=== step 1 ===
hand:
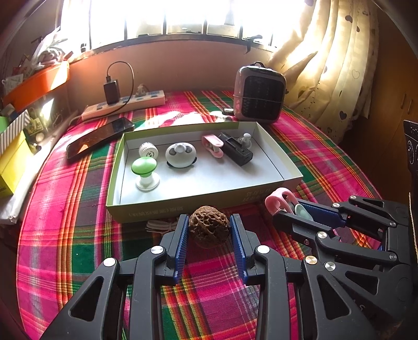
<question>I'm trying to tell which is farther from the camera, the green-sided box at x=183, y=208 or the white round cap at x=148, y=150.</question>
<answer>the white round cap</answer>
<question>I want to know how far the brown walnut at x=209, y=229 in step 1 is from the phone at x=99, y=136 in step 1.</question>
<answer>304 mm</answer>
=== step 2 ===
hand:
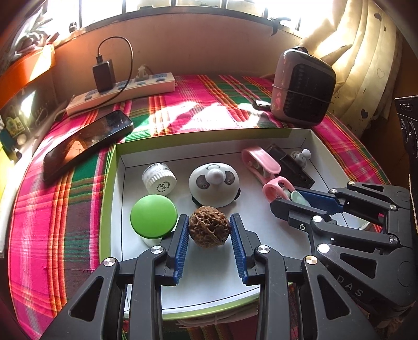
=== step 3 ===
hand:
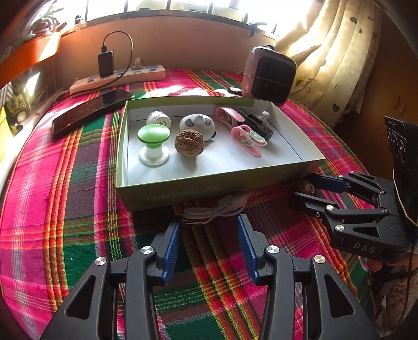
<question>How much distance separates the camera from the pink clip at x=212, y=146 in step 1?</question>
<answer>250 mm</answer>
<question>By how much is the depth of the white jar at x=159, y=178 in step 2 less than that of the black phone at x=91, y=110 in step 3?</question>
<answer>71 mm</answer>
